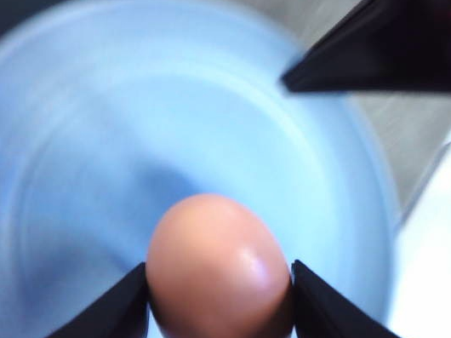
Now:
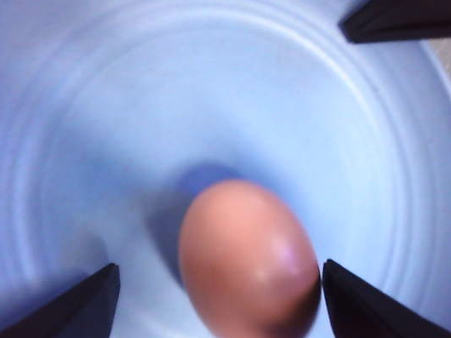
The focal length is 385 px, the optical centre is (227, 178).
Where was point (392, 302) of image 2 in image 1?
on the gripper
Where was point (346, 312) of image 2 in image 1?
on the gripper
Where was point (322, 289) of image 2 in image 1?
on the gripper
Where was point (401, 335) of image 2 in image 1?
on the gripper
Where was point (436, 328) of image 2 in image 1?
on the gripper
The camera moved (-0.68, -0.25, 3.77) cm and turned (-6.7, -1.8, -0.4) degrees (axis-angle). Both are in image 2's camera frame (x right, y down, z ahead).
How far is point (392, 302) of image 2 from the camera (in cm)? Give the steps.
Match in image 1: it moves with the camera, so can't triangulate
Depth ≈ 9.6 cm
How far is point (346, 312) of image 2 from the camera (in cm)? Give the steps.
Match in image 1: it moves with the camera, so can't triangulate
Depth ≈ 10.5 cm
